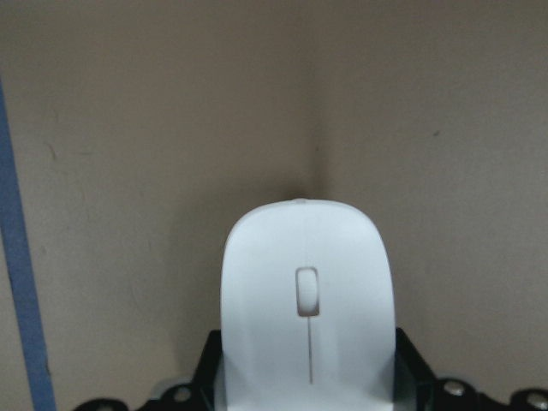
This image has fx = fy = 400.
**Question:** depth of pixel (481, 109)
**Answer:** Estimated at 15.1 centimetres.

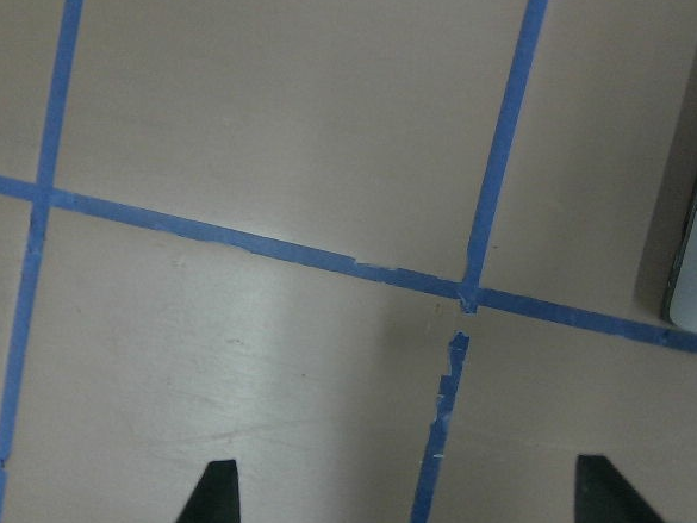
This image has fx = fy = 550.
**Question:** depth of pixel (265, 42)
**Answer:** Estimated at 32.1 centimetres.

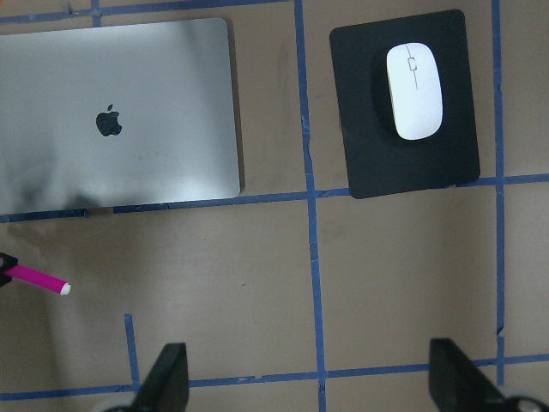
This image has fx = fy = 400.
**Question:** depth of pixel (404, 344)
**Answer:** Estimated at 52.4 centimetres.

